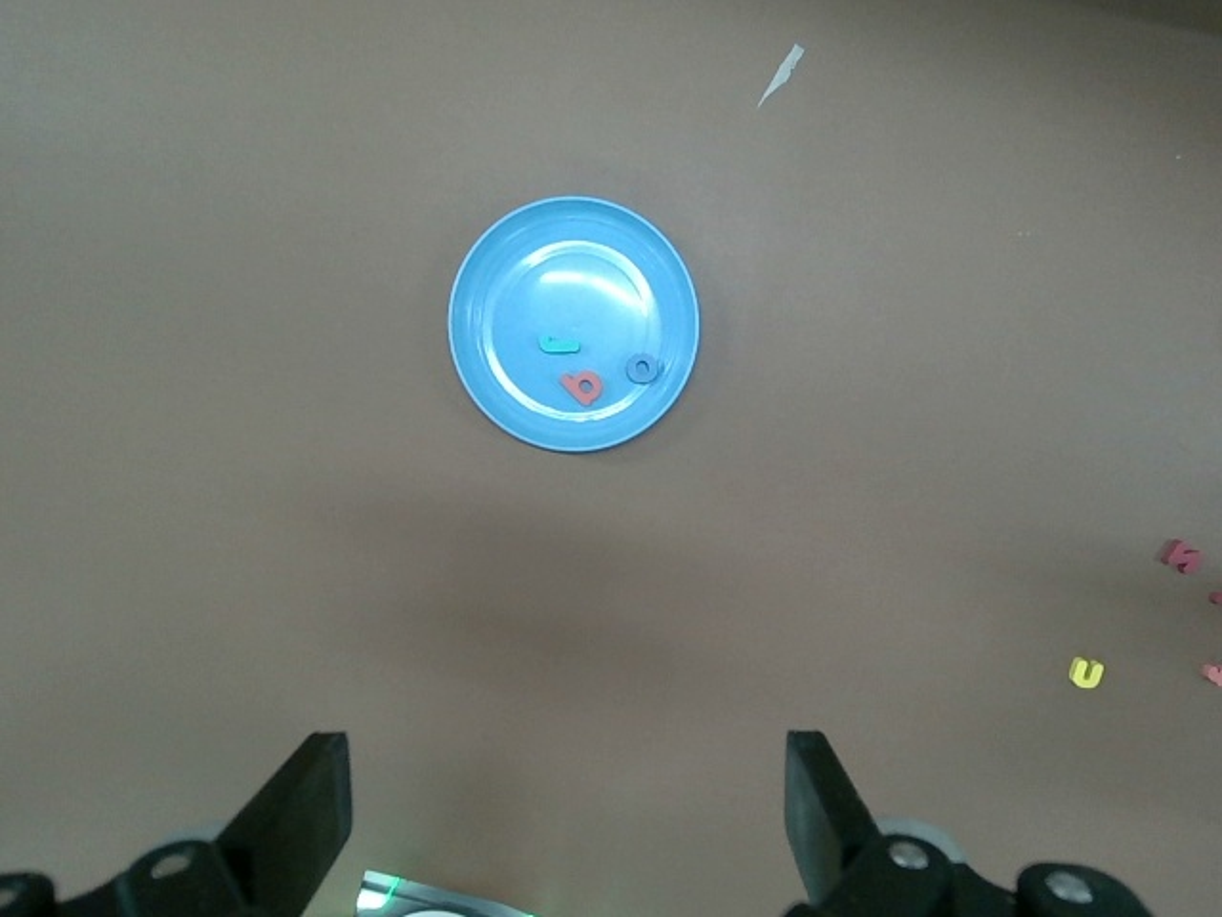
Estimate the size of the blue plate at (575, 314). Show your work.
Real size: about 19.7 cm
Edges: (573, 197), (573, 449)
Size in the image = 449 - 197 = 252 px
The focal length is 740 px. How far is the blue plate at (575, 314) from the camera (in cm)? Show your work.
Depth = focal length * real size / size in the image = 740 * 19.7 / 252 = 57.8 cm
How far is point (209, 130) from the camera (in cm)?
58.5
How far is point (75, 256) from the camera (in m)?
0.601
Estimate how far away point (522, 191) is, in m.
0.589
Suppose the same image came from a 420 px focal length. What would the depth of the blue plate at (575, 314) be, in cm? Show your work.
Depth = focal length * real size / size in the image = 420 * 19.7 / 252 = 32.8 cm
